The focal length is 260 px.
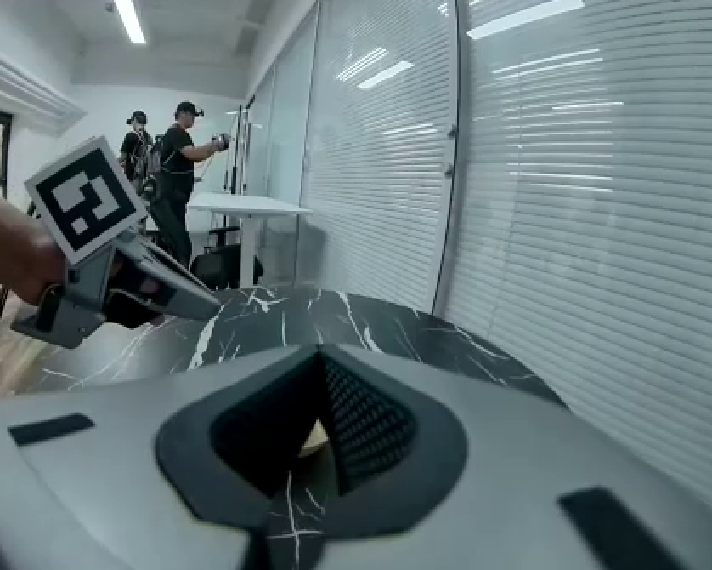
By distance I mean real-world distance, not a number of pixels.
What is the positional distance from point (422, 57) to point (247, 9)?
3392mm

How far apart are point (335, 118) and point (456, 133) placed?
0.76 m

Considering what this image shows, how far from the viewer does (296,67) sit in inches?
56.96

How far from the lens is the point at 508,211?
54.7 centimetres

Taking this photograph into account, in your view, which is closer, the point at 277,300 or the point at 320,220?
the point at 277,300

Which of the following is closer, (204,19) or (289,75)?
(289,75)

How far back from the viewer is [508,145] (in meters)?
0.50

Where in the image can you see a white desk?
(250, 205)

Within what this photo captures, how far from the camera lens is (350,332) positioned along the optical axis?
1.771ft

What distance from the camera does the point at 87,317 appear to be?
144mm

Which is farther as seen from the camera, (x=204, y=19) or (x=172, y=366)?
(x=204, y=19)

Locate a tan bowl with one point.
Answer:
[313, 433]

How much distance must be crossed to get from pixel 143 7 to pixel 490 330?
481.1cm

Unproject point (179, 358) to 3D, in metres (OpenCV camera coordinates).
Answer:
(-0.272, 0.129, 0.356)

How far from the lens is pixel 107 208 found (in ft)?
0.39

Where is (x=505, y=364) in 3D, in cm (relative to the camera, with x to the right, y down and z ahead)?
(28.6, 16.2, 47.9)

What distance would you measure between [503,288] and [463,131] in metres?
0.41

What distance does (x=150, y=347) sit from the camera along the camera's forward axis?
1.158ft

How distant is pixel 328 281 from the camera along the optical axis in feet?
4.33
